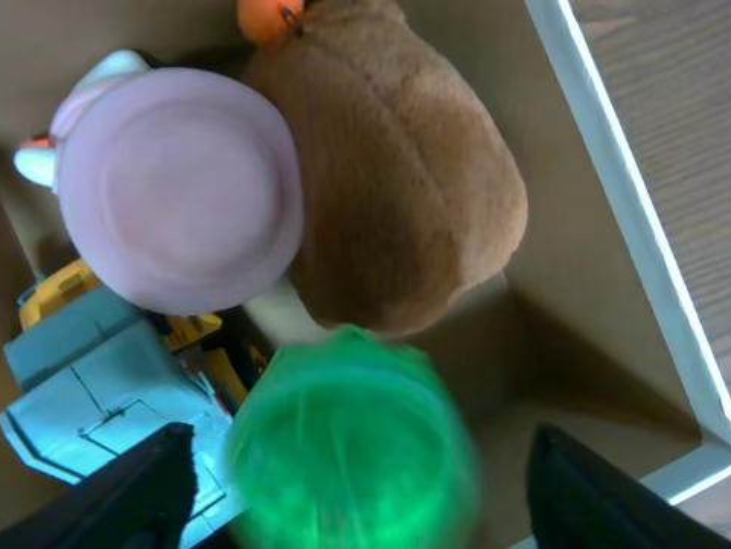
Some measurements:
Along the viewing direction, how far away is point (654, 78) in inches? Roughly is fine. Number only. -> 9
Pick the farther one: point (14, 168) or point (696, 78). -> point (696, 78)
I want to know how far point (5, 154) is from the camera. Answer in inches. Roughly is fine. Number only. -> 8
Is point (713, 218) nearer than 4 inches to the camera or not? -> Nope.
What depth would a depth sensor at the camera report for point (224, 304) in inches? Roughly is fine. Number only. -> 6
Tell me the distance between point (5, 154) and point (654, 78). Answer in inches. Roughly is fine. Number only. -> 11
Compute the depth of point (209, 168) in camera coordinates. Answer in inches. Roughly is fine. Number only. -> 5
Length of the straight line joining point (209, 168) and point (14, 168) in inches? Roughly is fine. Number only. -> 5
